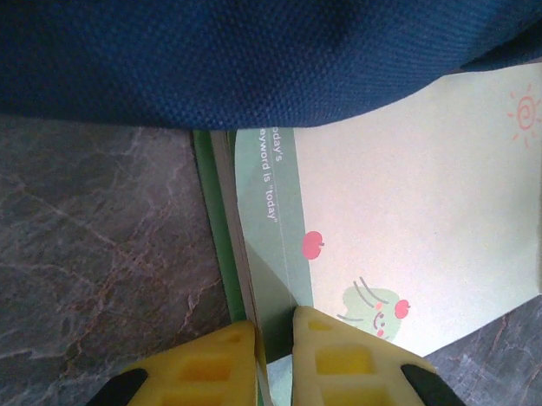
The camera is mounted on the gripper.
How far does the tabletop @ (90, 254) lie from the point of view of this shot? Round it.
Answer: Approximately 3 in
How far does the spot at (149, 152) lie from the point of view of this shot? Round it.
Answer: Approximately 3 in
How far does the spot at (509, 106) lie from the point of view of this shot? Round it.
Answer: Approximately 4 in
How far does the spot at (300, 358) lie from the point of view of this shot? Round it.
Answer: Approximately 3 in
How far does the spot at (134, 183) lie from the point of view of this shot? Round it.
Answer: Approximately 3 in
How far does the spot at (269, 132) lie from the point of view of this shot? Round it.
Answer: Approximately 3 in
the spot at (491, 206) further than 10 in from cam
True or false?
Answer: False
